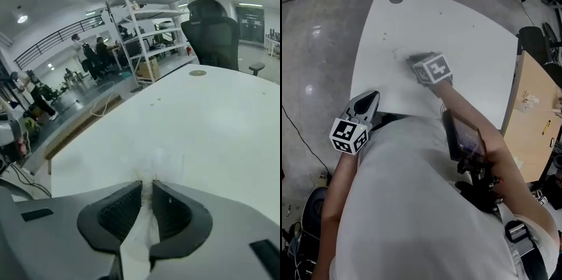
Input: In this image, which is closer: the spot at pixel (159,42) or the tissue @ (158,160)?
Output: the tissue @ (158,160)
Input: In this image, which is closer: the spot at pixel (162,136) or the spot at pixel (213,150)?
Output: the spot at pixel (213,150)
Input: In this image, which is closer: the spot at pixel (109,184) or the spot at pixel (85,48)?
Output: the spot at pixel (109,184)
